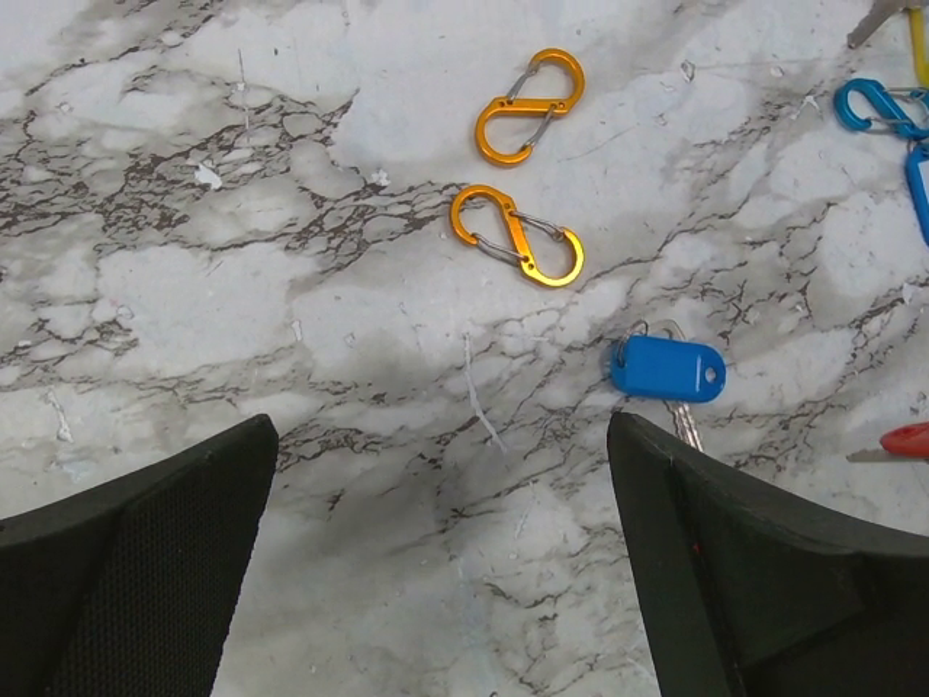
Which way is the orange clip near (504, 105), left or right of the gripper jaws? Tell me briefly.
Hmm, right.

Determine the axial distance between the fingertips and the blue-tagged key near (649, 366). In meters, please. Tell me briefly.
Approximately 0.047 m.

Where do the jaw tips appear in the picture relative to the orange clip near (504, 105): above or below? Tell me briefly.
In the picture, the jaw tips are below the orange clip near (504, 105).

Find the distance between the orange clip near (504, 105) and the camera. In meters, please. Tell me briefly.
0.202 m.

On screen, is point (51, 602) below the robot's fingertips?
Yes.

